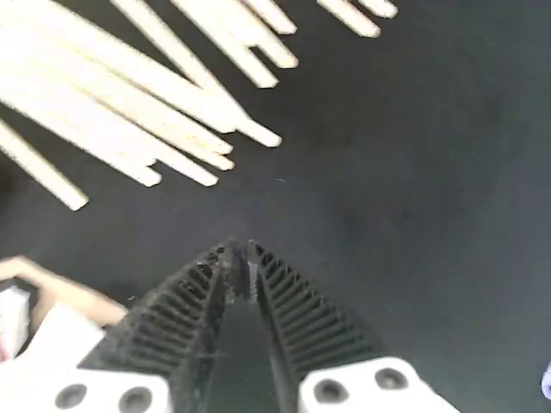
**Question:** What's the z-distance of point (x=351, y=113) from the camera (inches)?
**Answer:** 8.4

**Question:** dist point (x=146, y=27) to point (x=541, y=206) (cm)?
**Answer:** 25.9

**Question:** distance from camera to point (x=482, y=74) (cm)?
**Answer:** 22.2

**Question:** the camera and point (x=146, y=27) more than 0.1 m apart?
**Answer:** Yes

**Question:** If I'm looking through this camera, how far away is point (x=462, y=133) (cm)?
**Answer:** 22.9

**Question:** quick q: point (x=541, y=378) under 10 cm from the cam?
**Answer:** No

